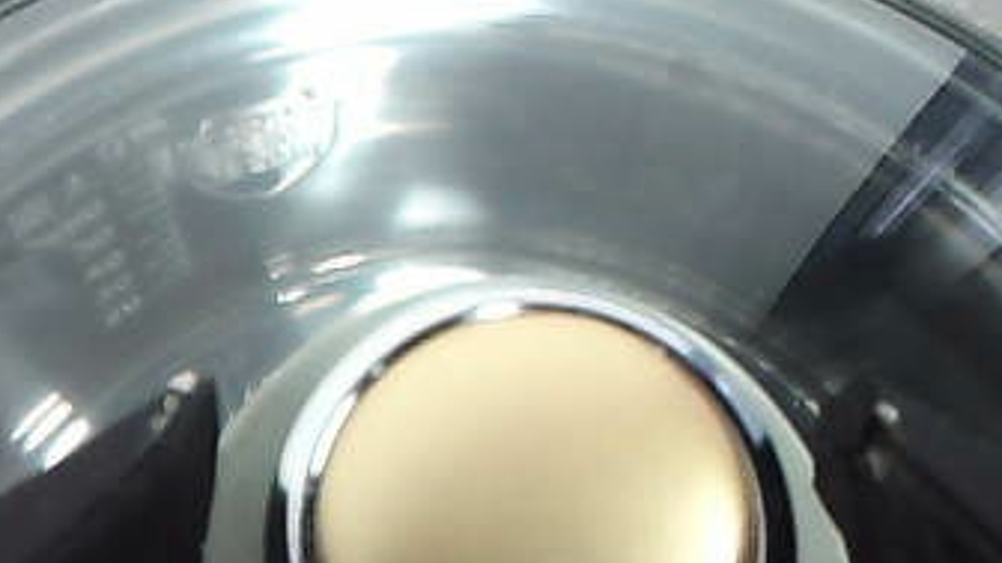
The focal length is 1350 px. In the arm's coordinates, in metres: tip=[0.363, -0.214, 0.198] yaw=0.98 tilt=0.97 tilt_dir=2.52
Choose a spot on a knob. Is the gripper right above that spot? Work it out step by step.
Knob: at (532, 540)
Going straight down, the gripper lands at: (523, 418)
Error right in the image ≈ 0.001 m
Error up in the image ≈ -0.015 m
Image right, in the arm's axes = (cos(yaw), sin(yaw)) = (cos(0.98), sin(0.98)) = (0.557, 0.830)
Image up, in the arm's axes = (-sin(yaw), cos(yaw)) = (-0.830, 0.557)
Move = error right * image right + error up * image up = 0.001 * (0.557, 0.830) + (-0.015) * (-0.830, 0.557) = (0.013, -0.008) m
New position = tip + move = (0.363, -0.214) + (0.013, -0.008) = (0.376, -0.222) m
Length of the move = sqrt(0.013^2 + (-0.008)^2) = 0.015 m
Lined up (within 0.02 m)? 0.015 < 0.02, so yes
